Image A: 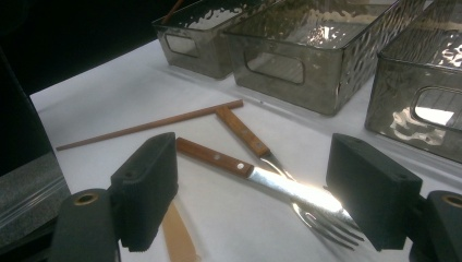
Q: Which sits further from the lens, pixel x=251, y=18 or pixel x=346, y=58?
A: pixel x=251, y=18
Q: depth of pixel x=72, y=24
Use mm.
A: approx. 967 mm
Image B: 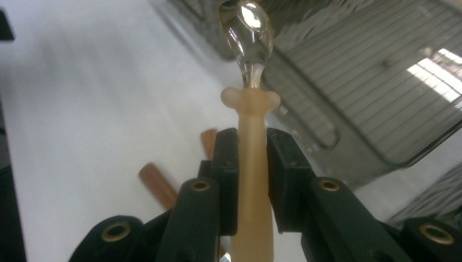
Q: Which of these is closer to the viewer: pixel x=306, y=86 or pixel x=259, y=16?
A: pixel x=259, y=16
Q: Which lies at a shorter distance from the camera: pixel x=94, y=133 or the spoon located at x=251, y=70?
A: the spoon located at x=251, y=70
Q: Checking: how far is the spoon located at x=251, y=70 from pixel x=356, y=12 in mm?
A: approx. 258 mm
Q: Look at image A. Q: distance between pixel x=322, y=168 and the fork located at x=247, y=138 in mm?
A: approx. 76 mm
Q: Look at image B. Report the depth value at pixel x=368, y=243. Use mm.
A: approx. 48 mm
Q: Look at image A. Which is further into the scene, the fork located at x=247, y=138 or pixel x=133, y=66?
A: pixel x=133, y=66
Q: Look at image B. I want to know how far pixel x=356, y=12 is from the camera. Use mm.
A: approx. 277 mm
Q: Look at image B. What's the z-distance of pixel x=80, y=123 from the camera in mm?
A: approx. 242 mm
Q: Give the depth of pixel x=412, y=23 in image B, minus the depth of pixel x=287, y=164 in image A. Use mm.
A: 43 mm
